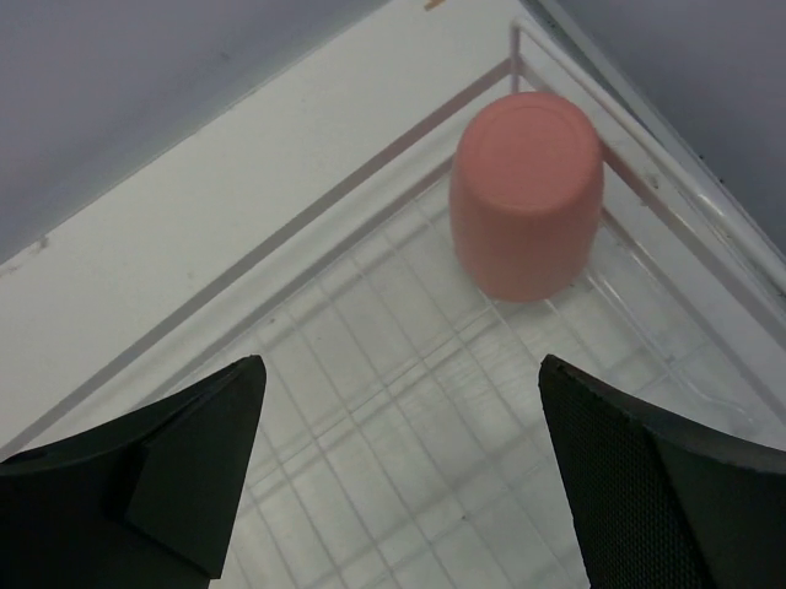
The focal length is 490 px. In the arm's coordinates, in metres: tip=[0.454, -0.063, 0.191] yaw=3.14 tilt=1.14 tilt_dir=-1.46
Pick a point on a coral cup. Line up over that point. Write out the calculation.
Coral cup: pixel (527, 190)
Going straight down, the gripper lands at: (466, 393)
Error right in the picture ≈ 0.043 m
Error up in the picture ≈ 0.065 m
Picture right, in the arm's axes = (cos(yaw), sin(yaw)) = (cos(3.14), sin(3.14)) = (-1.000, 0.002)
Picture up, in the arm's axes = (-sin(yaw), cos(yaw)) = (-0.002, -1.000)
Move = error right × picture right + error up × picture up = 0.043 × (-1.000, 0.002) + 0.065 × (-0.002, -1.000) = (-0.043, -0.065) m
Goal = tip + move = (0.454, -0.063) + (-0.043, -0.065) = (0.411, -0.128) m
Distance to move = √((-0.043)² + (-0.065)²) = 0.078 m
Lined up before the move (within 0.02 m)? 0.078 ≥ 0.02, so no
